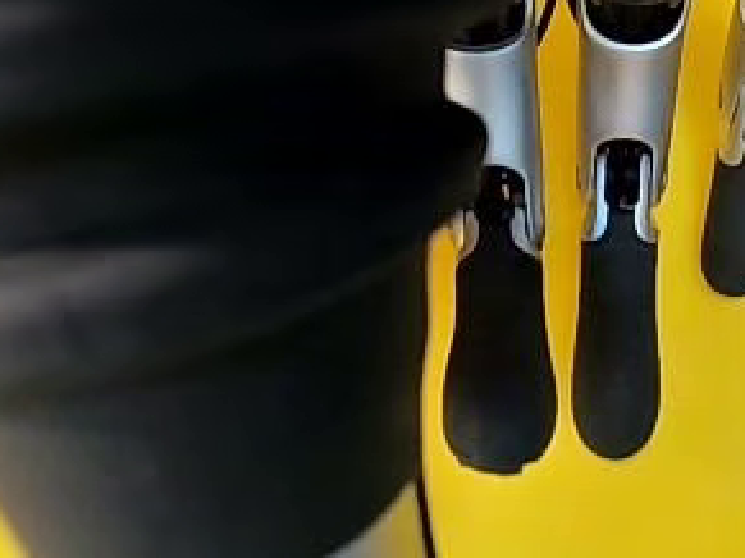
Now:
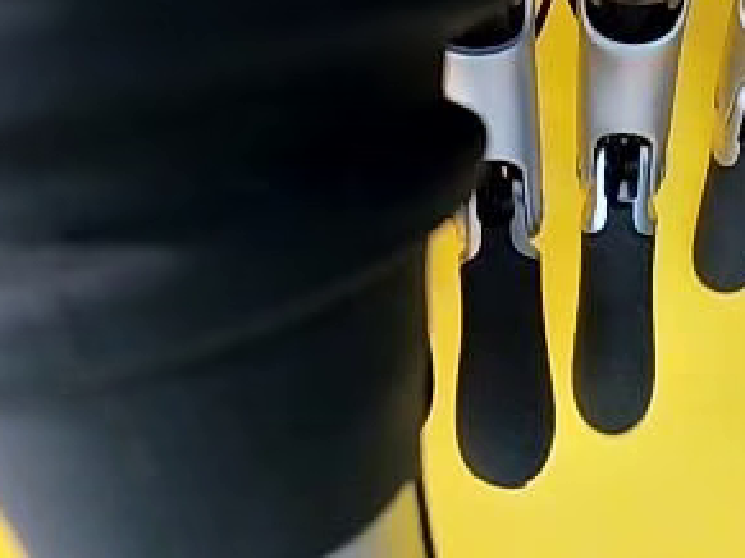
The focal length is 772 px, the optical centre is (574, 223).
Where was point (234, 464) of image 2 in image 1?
on the gripper
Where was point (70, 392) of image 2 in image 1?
on the gripper
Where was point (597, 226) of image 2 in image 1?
moved
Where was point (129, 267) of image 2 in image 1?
on the gripper
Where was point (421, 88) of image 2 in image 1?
on the gripper
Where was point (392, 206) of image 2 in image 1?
on the gripper
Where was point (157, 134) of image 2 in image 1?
on the gripper
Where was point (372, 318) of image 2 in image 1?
on the gripper
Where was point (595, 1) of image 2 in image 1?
on the gripper
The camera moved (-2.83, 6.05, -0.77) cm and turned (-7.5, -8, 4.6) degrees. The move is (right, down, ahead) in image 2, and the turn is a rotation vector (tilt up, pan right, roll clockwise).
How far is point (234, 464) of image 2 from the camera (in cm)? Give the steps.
In image 1: it moves with the camera, so can't triangulate
Estimated depth ≈ 6.3 cm
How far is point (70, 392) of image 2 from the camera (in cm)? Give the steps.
In image 1: it moves with the camera, so can't triangulate
Estimated depth ≈ 5.6 cm
